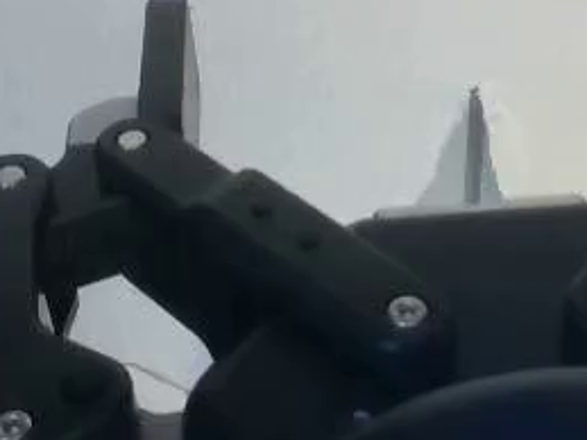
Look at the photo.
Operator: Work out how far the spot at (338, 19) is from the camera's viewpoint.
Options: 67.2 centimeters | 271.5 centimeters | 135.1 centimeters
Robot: 67.2 centimeters
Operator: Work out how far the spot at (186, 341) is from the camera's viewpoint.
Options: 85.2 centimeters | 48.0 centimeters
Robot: 85.2 centimeters
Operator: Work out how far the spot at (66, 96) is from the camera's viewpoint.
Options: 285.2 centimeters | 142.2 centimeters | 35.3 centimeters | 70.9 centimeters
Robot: 70.9 centimeters
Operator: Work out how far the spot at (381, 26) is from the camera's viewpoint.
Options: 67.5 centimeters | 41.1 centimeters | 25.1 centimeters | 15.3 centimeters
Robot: 67.5 centimeters
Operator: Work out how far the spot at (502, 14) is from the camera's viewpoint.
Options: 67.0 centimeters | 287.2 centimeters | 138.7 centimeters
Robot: 67.0 centimeters
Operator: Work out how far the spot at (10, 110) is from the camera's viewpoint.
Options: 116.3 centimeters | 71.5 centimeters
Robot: 71.5 centimeters
